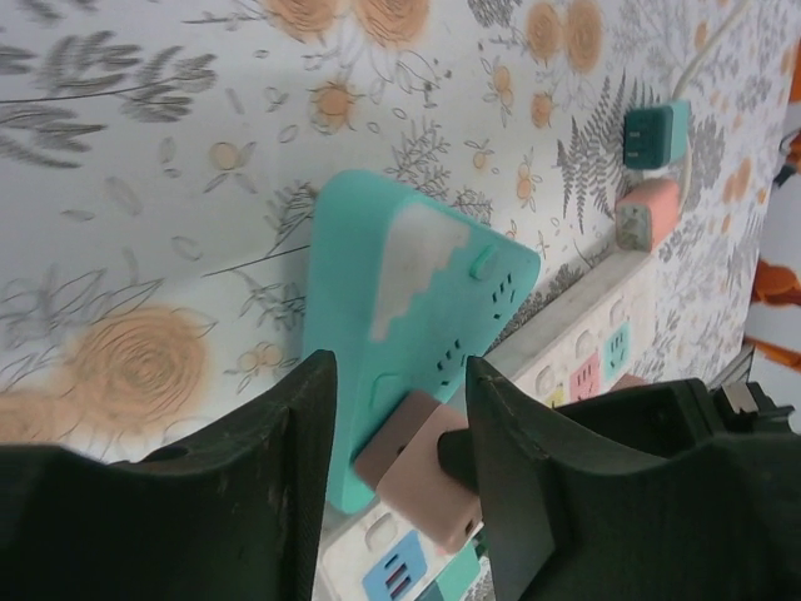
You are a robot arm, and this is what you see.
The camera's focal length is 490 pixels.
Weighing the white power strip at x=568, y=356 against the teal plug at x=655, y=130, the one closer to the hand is the white power strip.
